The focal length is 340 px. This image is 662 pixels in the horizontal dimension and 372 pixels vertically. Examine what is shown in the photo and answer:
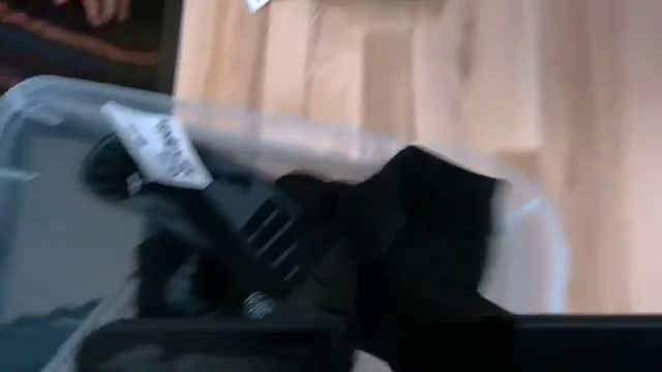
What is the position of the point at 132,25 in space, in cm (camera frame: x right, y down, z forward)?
(-31.5, -24.9, 50.9)

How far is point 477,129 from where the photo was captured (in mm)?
251

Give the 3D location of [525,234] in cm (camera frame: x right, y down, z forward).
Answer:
(13.3, 3.3, 23.5)

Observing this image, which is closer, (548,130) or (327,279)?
(327,279)

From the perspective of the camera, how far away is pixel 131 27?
0.508m

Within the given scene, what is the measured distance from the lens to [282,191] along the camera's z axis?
0.163m

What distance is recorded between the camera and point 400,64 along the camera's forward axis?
271mm

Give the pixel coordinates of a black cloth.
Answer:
(434, 227)

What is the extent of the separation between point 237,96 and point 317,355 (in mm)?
301

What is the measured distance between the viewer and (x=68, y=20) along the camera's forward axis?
18.81 inches

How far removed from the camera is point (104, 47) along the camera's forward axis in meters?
0.484

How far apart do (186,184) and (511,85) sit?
233mm

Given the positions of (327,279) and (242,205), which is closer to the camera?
(327,279)

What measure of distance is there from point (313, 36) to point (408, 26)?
81mm

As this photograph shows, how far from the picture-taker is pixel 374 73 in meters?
0.275

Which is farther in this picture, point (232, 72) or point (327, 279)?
point (232, 72)

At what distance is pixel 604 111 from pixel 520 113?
0.053 metres

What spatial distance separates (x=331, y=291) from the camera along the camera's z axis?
0.065 metres
